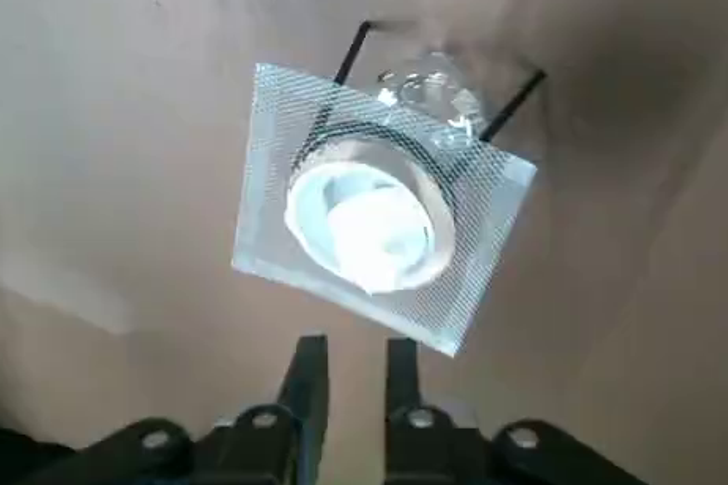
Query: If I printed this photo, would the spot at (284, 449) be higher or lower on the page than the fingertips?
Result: lower
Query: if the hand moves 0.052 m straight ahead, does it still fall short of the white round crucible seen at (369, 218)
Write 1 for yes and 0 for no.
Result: 1
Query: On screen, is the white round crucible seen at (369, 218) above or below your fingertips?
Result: above
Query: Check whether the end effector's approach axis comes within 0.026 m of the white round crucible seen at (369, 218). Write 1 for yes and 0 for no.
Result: 1
